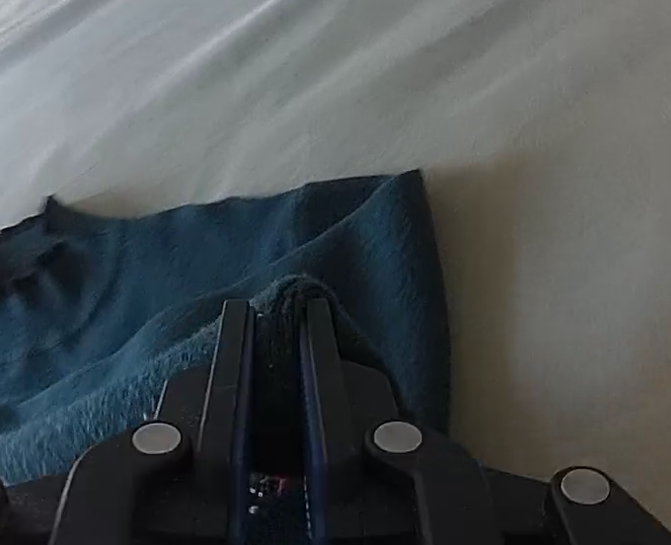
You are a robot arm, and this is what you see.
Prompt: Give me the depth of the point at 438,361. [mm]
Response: around 252 millimeters

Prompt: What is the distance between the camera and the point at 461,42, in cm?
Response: around 32.5 centimeters

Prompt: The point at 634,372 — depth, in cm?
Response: around 22.0 centimeters

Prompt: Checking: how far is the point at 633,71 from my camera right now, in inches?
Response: around 10.6 inches

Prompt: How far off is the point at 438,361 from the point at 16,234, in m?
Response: around 0.335 meters

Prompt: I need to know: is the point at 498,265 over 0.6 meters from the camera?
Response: no

